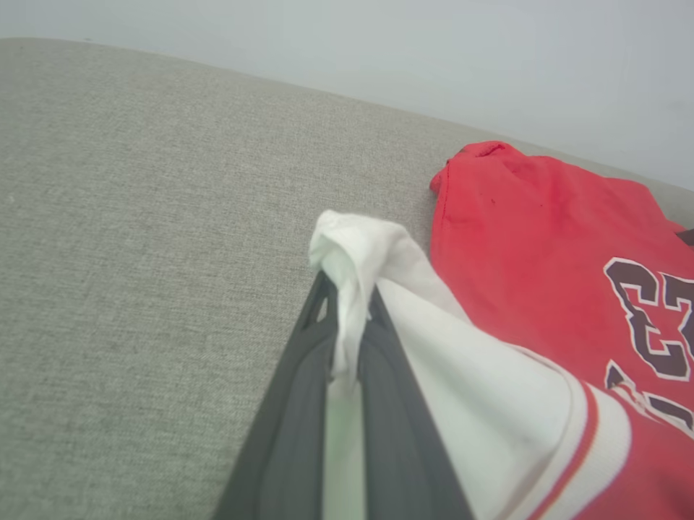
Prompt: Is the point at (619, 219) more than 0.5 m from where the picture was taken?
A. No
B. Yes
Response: A

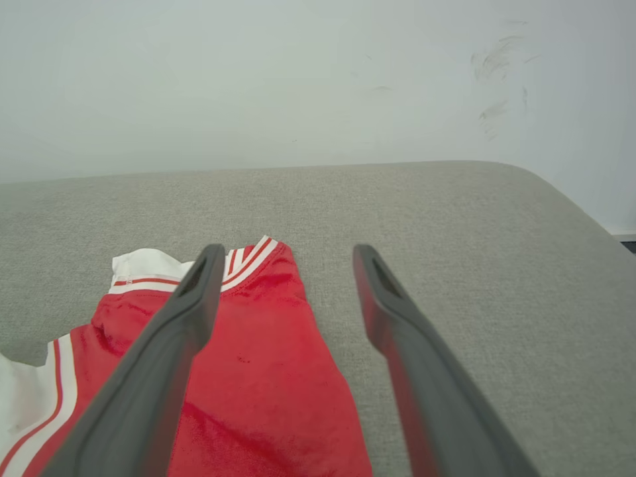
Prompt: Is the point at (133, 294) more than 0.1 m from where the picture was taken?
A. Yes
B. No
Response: A

